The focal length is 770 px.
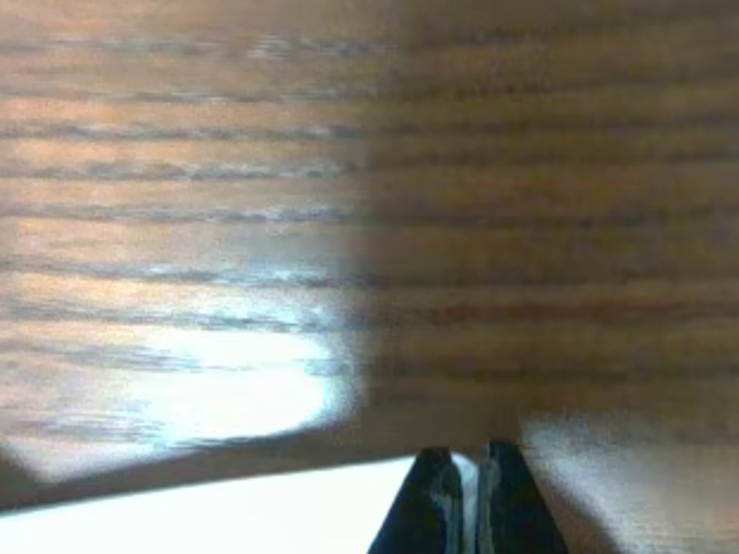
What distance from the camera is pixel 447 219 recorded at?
10.1cm

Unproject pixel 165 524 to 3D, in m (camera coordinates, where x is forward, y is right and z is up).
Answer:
(0.120, -0.029, -0.036)

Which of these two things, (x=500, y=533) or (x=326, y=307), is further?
(x=326, y=307)

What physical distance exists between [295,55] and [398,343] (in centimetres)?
4.1

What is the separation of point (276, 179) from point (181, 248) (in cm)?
1.7

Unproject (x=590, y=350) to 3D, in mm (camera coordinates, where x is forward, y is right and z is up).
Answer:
(102, 30, -10)

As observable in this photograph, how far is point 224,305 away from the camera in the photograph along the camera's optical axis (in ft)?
0.361

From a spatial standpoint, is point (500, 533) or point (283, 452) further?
point (283, 452)

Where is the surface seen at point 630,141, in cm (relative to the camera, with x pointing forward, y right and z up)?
(9.4, 3.3, 1.7)

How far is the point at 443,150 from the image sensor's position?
0.327ft

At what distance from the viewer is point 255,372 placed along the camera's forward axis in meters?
0.112

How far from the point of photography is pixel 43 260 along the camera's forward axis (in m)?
0.114

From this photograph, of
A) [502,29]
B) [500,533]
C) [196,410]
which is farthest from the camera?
[196,410]

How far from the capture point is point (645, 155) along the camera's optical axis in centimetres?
9.4

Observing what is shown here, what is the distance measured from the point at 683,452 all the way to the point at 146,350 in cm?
7.6

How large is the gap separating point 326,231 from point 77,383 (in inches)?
1.70

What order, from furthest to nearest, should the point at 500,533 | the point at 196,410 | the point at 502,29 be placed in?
the point at 196,410
the point at 502,29
the point at 500,533

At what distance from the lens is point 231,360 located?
0.367ft

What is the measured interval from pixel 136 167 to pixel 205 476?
0.148 ft

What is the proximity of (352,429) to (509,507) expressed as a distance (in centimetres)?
3.8

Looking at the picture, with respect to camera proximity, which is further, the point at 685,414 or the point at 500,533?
the point at 685,414

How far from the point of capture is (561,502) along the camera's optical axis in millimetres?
108

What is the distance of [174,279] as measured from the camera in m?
0.111
